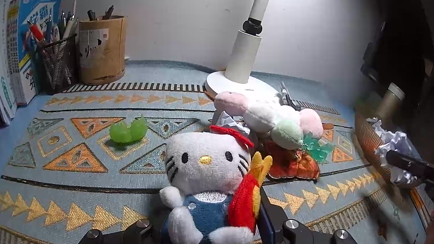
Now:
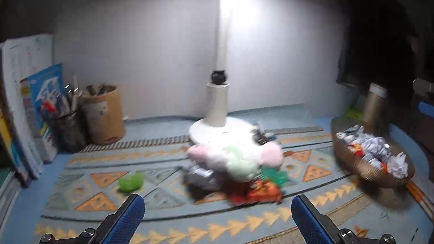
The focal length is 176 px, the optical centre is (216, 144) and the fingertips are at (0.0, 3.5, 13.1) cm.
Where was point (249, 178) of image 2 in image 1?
[299, 144]
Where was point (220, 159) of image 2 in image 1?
[264, 113]
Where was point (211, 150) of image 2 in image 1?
[250, 102]
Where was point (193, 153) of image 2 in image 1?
[227, 100]
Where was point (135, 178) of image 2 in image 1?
[135, 125]
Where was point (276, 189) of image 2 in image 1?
[315, 164]
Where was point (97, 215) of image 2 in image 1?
[74, 178]
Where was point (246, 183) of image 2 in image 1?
[289, 151]
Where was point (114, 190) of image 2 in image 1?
[102, 142]
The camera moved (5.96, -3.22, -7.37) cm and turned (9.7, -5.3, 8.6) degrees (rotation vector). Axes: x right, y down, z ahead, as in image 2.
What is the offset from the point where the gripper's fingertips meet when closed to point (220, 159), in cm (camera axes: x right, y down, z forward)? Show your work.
Same point in image 1: (264, 113)
Lens distortion: small
Corrected for the turn = (264, 113) rotated by (-9.7, 5.3, -8.6) degrees = (278, 134)
Parallax in x = 278 - 220 = 58 px
Pixels from centre = 278 - 216 = 62 px
Depth = (focal length · move right - pixels from centre · move ahead) / parallax = (176 · 5.96 - 62 · (-7.37)) / 58 = (1048.96 - (-456.94)) / 58 = 1505.9 / 58 = 26.0 cm
Right of the camera = (x - centre x) · depth / focal length = (220 - 216) · 26.0 / 176 = 0.6 cm
Down from the camera = (y - centre y) · depth / focal length = (159 - 144) · 26.0 / 176 = 2.2 cm
From the fingertips = (right, down, depth) - fingertips = (0.6, 2.2, 26.0) - (0.0, 3.5, 13.1) = (0.6, -1.3, 12.9) cm
Would closing now pinch that exact spot? no
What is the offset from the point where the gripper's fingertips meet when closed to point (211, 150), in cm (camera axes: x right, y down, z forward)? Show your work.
Same point in image 1: (250, 102)
Lens distortion: small
Corrected for the turn = (250, 102) rotated by (-9.7, 5.3, -8.6) degrees = (262, 126)
Parallax in x = 262 - 211 = 51 px
Pixels from centre = 262 - 216 = 46 px
Depth = (focal length · move right - pixels from centre · move ahead) / parallax = (176 · 5.96 - 46 · (-7.37)) / 51 = (1048.96 - (-339.02)) / 51 = 1387.98 / 51 = 27.2 cm
Right of the camera = (x - centre x) · depth / focal length = (211 - 216) · 27.2 / 176 = -0.8 cm
Down from the camera = (y - centre y) · depth / focal length = (150 - 144) · 27.2 / 176 = 0.9 cm
From the fingertips = (right, down, depth) - fingertips = (-0.8, 0.9, 27.2) - (0.0, 3.5, 13.1) = (-0.8, -2.6, 14.1) cm
Would closing now pinch that exact spot? no
